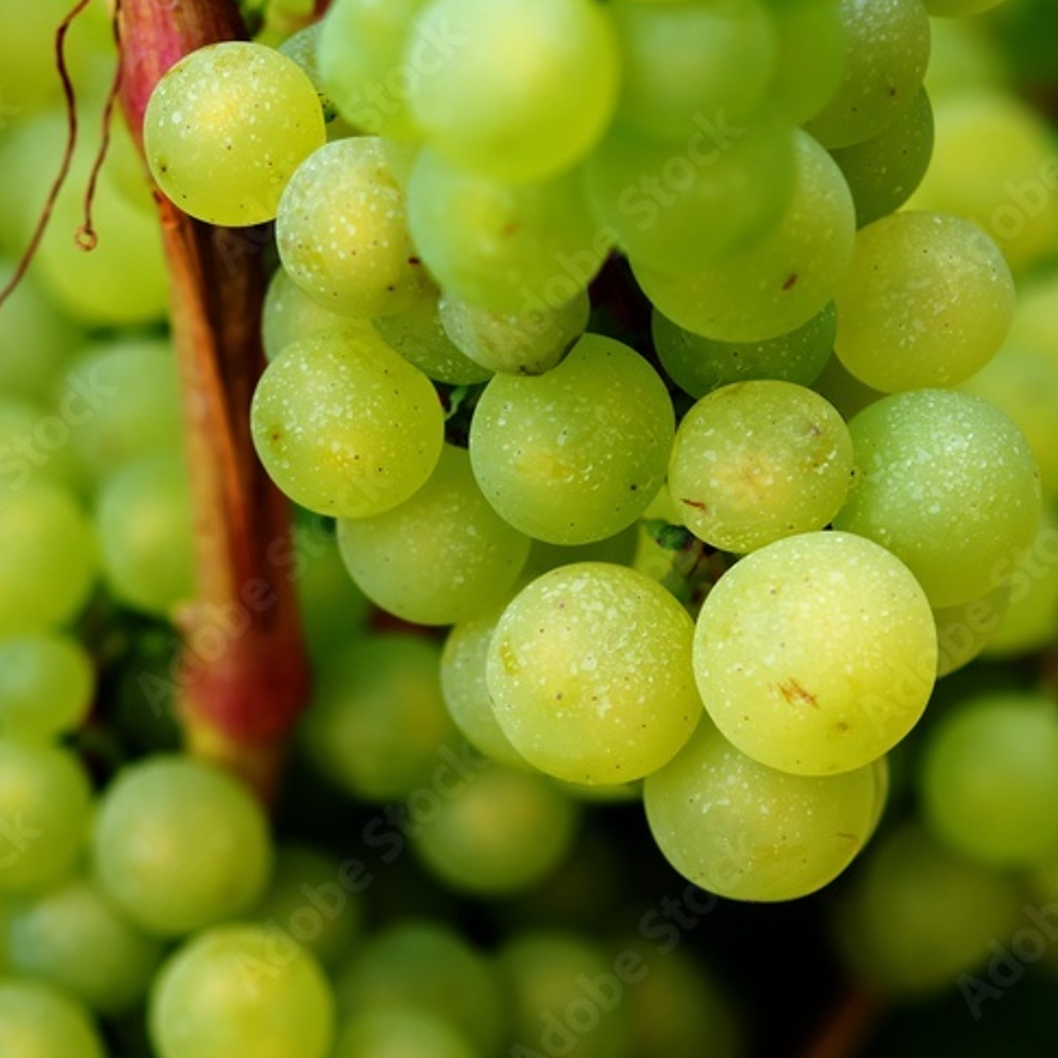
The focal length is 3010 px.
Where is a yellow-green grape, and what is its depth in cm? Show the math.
Pixel: (817, 654)
Opposite edges: (721, 732), (911, 573)
Span in the image = sqrt((911 - 721)^2 + (732 - 573)^2) = 248 px
True span: about 1.6 cm
Depth = focal length * true span / span in the image = 3010 * 1.6 / 248 = 19.4 cm
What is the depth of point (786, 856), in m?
0.21
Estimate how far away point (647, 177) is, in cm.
18.4
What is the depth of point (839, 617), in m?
0.20
